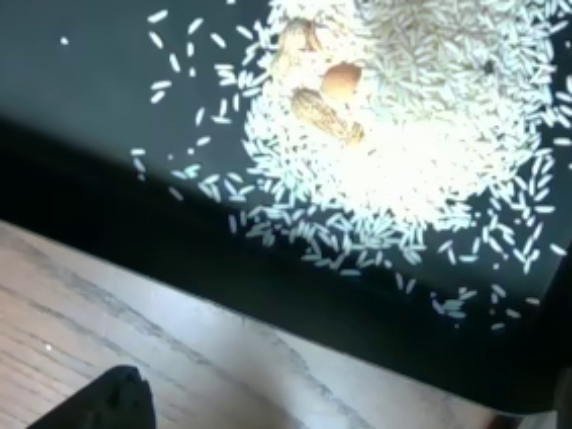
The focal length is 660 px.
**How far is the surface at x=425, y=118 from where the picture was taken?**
~22 centimetres

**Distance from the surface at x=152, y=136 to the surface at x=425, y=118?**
~10 centimetres

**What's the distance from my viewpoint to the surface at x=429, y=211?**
~23 centimetres

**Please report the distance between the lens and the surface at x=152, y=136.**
~24 centimetres

